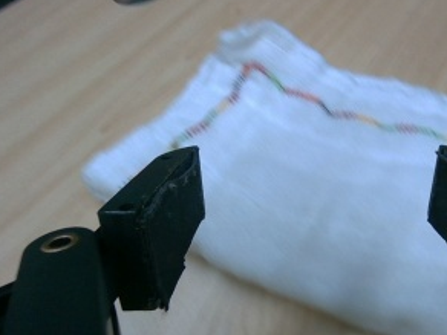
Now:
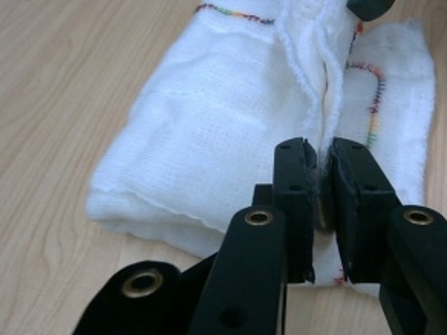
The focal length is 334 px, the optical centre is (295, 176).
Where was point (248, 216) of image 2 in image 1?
on the gripper
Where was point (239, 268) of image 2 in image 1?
on the gripper
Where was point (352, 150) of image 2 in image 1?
on the gripper
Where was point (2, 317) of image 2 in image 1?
out of view
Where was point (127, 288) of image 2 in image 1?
on the gripper
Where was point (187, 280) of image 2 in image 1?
on the gripper
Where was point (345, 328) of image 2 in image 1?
out of view
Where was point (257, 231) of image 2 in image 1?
on the gripper
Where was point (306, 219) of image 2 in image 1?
on the gripper
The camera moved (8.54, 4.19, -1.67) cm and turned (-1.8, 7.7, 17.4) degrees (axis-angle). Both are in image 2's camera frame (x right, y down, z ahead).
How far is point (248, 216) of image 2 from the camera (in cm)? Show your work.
Same point in image 1: it moves with the camera, so can't triangulate
Depth by eye ≈ 7.4 cm
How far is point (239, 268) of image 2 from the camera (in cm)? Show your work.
Same point in image 1: it moves with the camera, so can't triangulate
Depth by eye ≈ 5.9 cm
